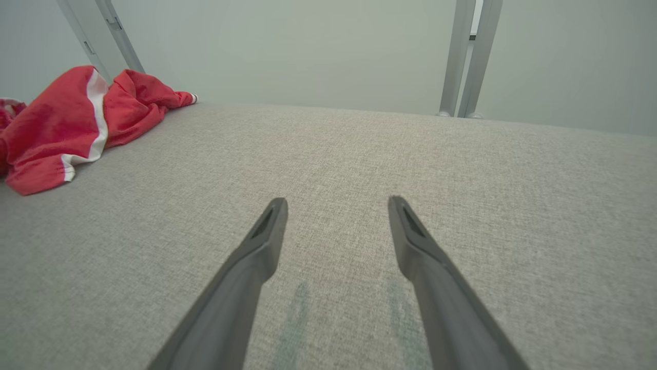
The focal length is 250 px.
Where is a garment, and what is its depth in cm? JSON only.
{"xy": [52, 128], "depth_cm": 26.1}
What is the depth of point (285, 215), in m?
0.102
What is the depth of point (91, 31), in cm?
71.4
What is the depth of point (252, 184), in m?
0.211
